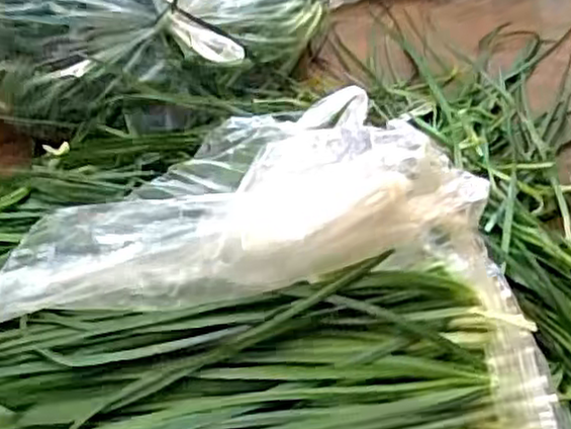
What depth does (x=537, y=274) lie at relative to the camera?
0.642 metres

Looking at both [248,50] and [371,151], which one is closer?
[371,151]

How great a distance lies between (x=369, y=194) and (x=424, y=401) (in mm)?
135

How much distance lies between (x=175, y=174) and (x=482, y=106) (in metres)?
0.445

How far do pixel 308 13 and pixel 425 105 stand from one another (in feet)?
0.626

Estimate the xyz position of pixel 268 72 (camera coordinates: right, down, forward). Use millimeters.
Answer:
(-20, -164, 819)

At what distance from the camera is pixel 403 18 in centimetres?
101.7

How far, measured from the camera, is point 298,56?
0.850 meters

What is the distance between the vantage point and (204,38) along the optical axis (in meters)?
0.733

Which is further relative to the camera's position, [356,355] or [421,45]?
[421,45]

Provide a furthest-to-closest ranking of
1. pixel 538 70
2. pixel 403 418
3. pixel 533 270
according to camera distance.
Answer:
pixel 538 70 → pixel 533 270 → pixel 403 418

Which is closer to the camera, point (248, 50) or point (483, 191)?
point (483, 191)

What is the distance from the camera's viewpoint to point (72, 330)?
1.675 feet

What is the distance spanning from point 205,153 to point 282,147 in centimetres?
6.2

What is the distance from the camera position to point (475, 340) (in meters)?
0.506

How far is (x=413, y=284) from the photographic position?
52.4 centimetres

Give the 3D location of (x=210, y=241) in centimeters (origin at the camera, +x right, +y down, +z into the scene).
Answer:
(-5.3, 1.8, 51.5)

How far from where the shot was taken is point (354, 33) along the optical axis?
3.290 feet

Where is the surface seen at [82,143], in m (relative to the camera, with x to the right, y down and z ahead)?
(-0.197, -0.070, 0.692)

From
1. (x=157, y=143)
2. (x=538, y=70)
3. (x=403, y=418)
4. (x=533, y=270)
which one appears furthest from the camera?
(x=538, y=70)

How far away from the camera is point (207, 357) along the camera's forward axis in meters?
0.493

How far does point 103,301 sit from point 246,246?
0.111m

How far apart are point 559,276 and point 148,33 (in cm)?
46.2
